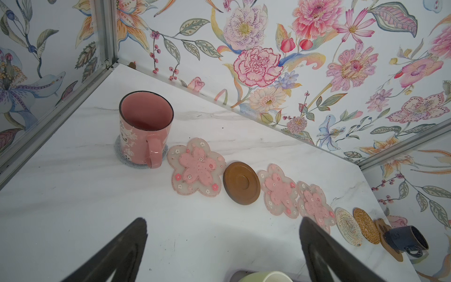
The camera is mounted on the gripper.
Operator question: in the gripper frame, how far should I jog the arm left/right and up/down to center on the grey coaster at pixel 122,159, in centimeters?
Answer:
To center the grey coaster at pixel 122,159 on the tool axis, the gripper moves 20.8 cm to the left and 10.0 cm down.
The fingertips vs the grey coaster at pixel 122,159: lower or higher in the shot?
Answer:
The fingertips are lower in the shot.
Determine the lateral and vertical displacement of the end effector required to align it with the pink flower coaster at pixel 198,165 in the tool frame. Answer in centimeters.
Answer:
It's 5.9 cm to the left and 15.1 cm down.
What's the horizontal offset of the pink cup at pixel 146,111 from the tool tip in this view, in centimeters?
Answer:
Estimate: 15.0 cm to the left.
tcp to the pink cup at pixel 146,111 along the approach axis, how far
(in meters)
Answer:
0.246 m forward.
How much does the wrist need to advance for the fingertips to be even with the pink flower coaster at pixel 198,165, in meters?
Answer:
Roughly 0.269 m ahead of the tips.
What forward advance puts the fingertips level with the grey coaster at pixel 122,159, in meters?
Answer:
Approximately 0.220 m.
